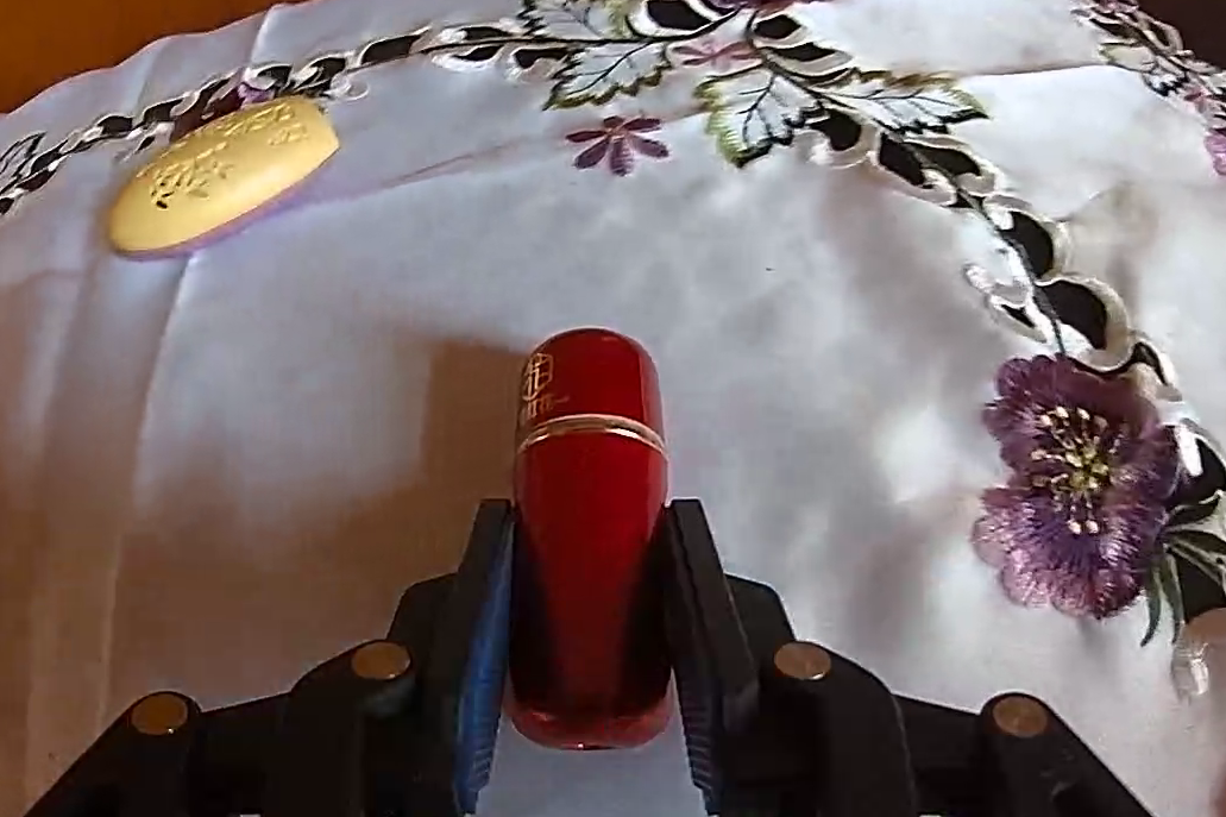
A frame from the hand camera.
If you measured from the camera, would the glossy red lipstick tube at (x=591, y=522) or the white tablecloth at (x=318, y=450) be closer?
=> glossy red lipstick tube
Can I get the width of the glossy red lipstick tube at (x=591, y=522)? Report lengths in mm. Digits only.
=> 21
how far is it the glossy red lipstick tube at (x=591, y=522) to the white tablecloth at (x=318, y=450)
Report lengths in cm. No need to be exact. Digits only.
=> 7
